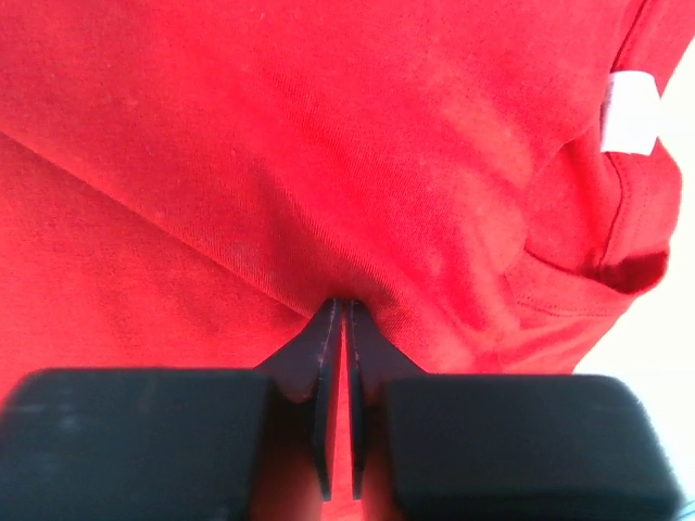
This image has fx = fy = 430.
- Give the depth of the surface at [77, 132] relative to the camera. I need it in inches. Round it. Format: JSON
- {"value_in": 4}
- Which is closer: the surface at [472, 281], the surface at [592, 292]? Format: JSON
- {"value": "surface at [472, 281]"}
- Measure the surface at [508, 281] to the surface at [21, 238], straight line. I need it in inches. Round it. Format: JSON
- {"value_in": 6}
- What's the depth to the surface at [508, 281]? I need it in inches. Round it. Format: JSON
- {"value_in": 7}
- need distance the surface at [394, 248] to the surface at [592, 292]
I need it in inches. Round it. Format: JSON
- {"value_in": 4}
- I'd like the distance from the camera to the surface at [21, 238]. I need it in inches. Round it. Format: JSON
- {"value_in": 4}
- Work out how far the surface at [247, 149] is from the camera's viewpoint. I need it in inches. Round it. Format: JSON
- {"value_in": 5}
